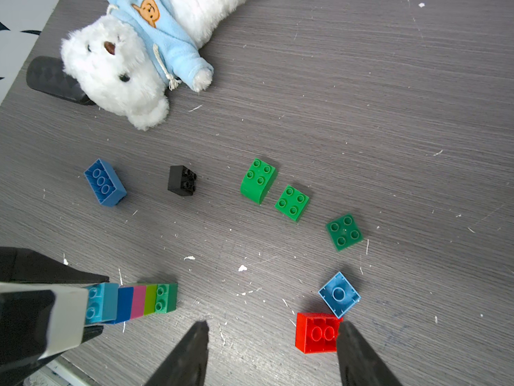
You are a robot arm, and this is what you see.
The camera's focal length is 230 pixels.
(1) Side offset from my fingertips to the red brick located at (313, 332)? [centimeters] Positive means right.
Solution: +3.6
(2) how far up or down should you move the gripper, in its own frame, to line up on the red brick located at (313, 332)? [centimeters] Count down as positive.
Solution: +13.3
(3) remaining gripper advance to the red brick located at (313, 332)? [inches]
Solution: 3.7
